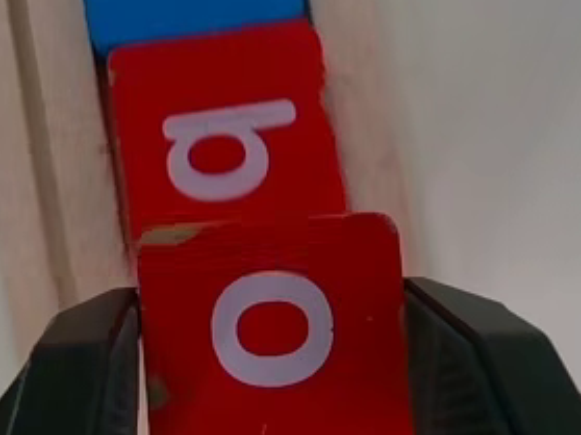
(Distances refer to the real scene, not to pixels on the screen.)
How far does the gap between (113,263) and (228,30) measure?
0.129 ft

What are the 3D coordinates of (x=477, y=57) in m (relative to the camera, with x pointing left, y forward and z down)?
(-0.030, 0.135, -0.026)

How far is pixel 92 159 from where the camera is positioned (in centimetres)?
12.6

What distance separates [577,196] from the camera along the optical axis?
0.136 metres

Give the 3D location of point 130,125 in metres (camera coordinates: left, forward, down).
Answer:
(0.024, 0.122, -0.014)

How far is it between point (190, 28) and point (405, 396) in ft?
0.207

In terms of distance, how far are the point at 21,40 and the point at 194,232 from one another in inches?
2.05

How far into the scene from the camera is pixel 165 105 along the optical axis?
0.402 ft

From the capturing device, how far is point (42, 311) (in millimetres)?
124

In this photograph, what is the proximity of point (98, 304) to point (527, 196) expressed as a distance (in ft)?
0.241

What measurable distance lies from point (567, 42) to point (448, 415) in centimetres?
8.0

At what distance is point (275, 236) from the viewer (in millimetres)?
98

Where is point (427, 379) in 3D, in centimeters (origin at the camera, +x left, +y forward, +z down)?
(-1.5, 9.0, 1.8)

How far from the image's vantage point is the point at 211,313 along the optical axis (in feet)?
0.318

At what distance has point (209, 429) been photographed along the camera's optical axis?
97 millimetres

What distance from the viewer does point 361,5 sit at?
0.129m

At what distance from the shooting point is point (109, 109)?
12.7 centimetres

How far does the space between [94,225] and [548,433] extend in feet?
0.260
